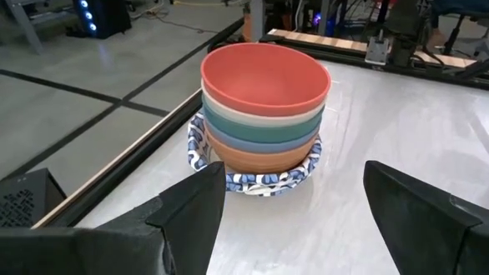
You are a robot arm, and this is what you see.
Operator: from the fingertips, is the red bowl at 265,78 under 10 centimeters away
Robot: No.
